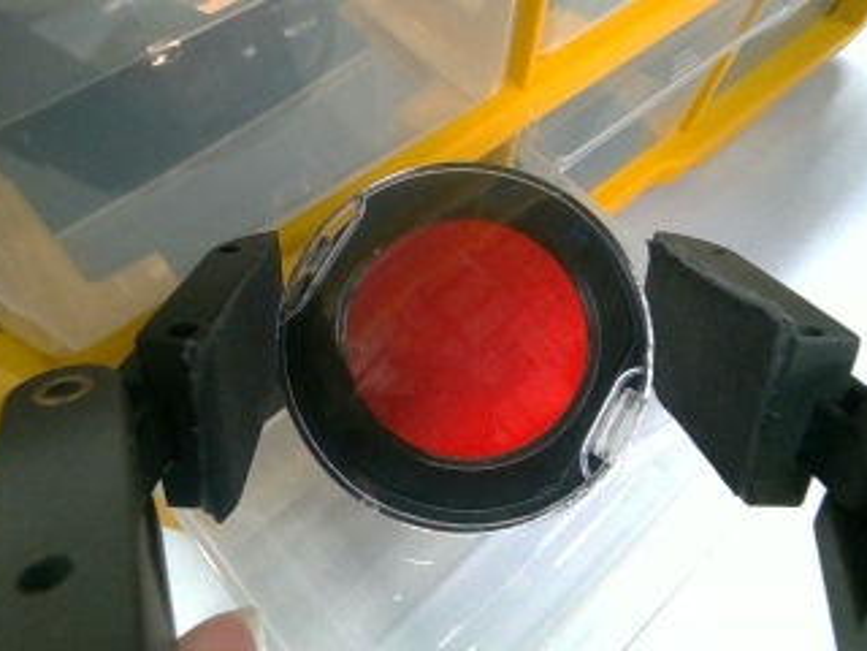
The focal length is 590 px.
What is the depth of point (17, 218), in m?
0.084
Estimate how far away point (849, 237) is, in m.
0.270
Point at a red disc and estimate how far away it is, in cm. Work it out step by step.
Pixel: (467, 326)
Edges: (382, 254), (552, 425)
Size in pixels = sqrt((552 - 382)**2 + (425 - 254)**2) = 241 px
Real size ~ 3.6 cm
Distance from the camera = focal length * real size / size in pixels = 590 * 3.6 / 241 = 8.8 cm
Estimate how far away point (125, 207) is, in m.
0.096
